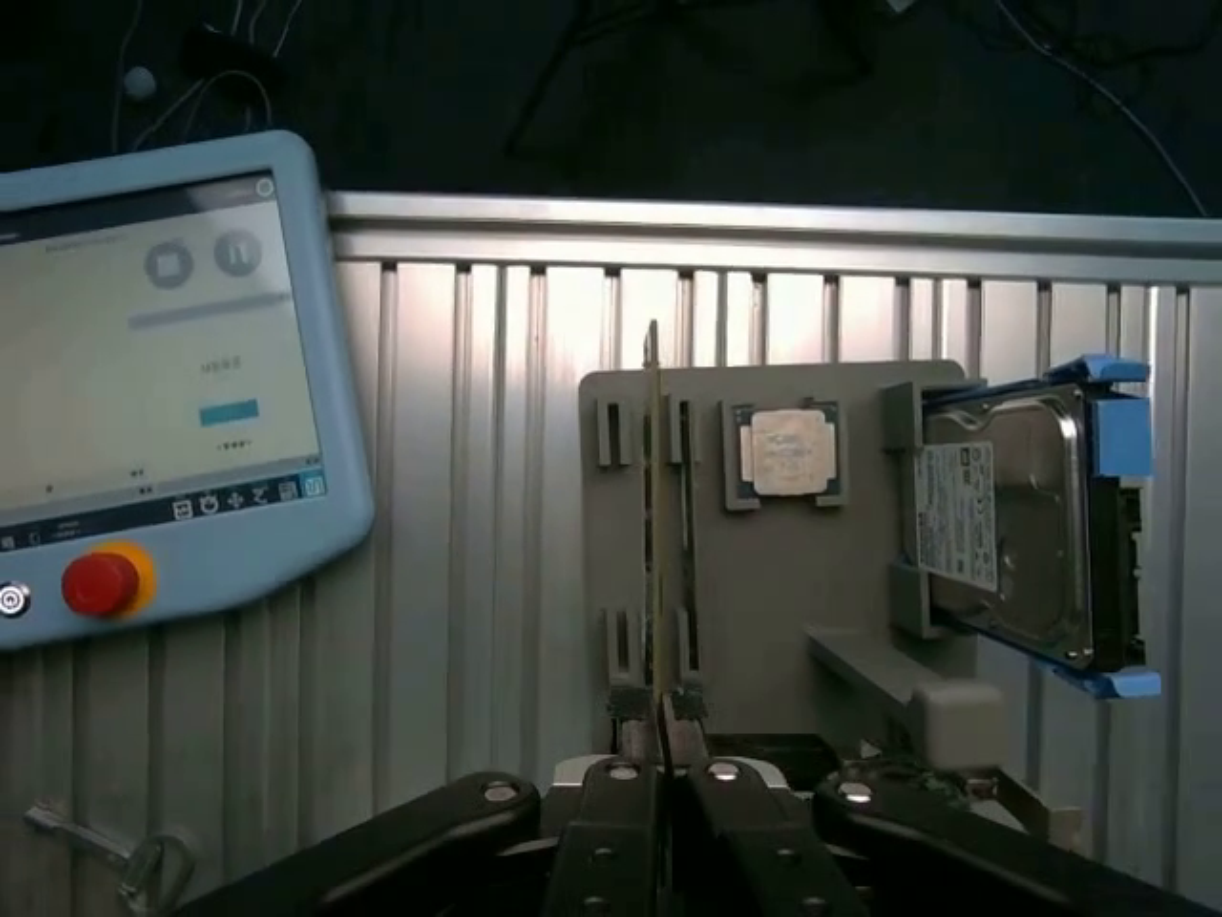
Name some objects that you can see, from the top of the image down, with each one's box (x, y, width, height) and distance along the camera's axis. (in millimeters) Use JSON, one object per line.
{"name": "hard disk drive", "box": [916, 380, 232, 292], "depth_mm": 282}
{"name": "cpu processor", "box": [731, 399, 115, 105], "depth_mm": 386}
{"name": "metal key", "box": [25, 806, 170, 111], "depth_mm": 392}

